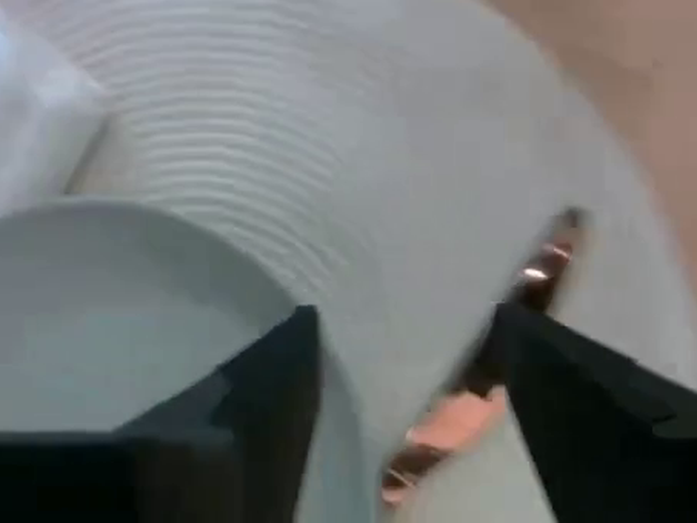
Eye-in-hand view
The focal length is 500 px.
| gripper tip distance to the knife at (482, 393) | 8.3 cm |
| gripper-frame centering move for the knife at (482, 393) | right by 2.6 cm, down by 5.8 cm |
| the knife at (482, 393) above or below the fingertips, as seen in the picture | below |
